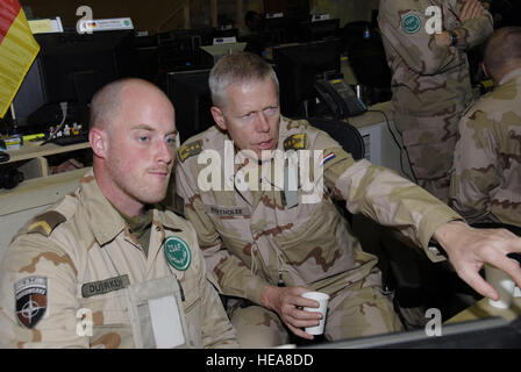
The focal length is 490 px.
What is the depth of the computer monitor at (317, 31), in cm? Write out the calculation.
Edge pixels: (299, 32), (340, 28)
Actual size ≈ 34.2 cm
Size in pixels = √((340 − 299)² + (32 − 28)²) = 41 px
Distance = focal length × actual size ÷ size in pixels = 490 × 34.2 ÷ 41 = 408.7 cm
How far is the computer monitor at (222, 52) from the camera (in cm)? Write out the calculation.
Edge pixels: (201, 49), (246, 43)
Actual size ≈ 26.1 cm
Size in pixels = √((246 − 201)² + (49 − 43)²) = 45 px
Distance = focal length × actual size ÷ size in pixels = 490 × 26.1 ÷ 45 = 284.2 cm
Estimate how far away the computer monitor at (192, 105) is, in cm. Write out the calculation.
Edge pixels: (177, 71), (182, 142)
Actual size ≈ 30.6 cm
Size in pixels = √((182 − 177)² + (142 − 71)²) = 71 px
Distance = focal length × actual size ÷ size in pixels = 490 × 30.6 ÷ 71 = 211.2 cm
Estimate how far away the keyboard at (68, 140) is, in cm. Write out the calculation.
Edge pixels: (49, 141), (88, 135)
Actual size ≈ 18.1 cm
Size in pixels = √((88 − 49)² + (141 − 135)²) = 39 px
Distance = focal length × actual size ÷ size in pixels = 490 × 18.1 ÷ 39 = 227.4 cm
